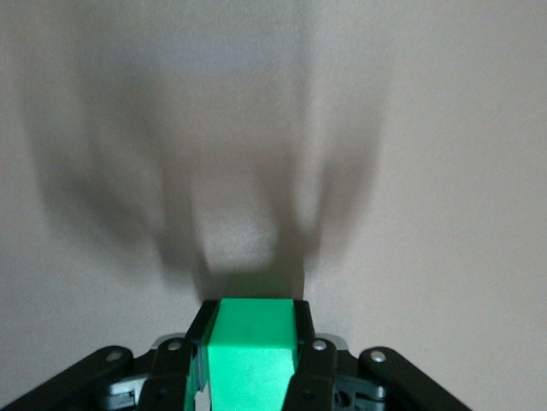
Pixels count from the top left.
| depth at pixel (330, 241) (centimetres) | 15 |
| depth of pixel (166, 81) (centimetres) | 12 |
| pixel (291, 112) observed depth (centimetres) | 13 |
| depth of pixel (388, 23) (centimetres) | 12 |
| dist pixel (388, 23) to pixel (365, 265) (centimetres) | 10 |
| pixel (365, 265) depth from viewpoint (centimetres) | 16 |
